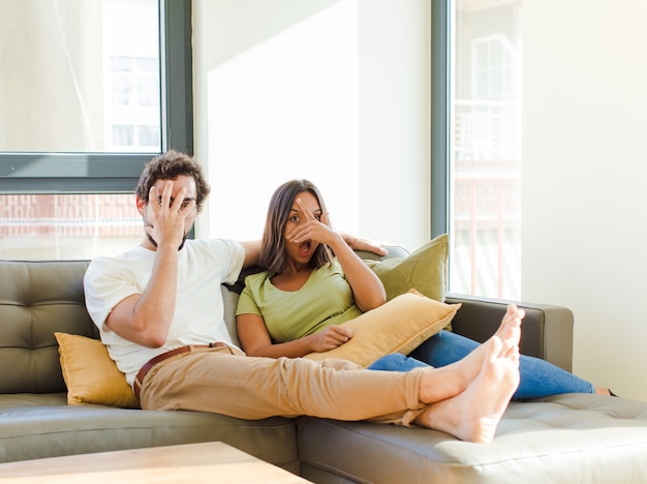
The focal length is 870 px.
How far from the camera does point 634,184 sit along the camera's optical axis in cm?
282

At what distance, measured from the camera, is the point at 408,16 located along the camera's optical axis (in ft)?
13.3

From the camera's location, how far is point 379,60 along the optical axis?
157 inches

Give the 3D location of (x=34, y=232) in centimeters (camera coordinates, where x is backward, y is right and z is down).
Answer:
(-358, -118, -4)

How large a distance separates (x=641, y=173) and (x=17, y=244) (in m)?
2.40

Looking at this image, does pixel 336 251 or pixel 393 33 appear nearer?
pixel 336 251

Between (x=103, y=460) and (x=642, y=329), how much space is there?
182 centimetres

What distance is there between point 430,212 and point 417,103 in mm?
509

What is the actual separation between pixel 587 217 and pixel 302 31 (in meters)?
1.53

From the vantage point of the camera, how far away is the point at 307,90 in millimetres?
3818

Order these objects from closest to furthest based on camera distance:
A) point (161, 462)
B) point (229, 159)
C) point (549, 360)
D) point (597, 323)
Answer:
point (161, 462)
point (549, 360)
point (597, 323)
point (229, 159)

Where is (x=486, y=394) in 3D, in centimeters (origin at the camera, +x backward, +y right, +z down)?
(-180, 34, 31)

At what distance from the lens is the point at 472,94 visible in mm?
3865

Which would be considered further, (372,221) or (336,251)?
(372,221)

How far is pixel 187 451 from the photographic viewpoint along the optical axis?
5.94 ft

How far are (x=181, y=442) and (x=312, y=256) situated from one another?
3.08 ft

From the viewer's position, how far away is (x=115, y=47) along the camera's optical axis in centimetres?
368

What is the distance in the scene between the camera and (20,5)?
352 centimetres

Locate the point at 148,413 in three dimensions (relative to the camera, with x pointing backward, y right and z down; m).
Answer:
(-2.15, -0.43, 0.42)

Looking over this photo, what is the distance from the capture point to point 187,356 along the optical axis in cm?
242

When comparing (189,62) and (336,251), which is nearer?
(336,251)

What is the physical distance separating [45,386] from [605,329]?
5.94 feet

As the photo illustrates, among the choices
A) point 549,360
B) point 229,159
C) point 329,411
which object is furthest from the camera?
point 229,159
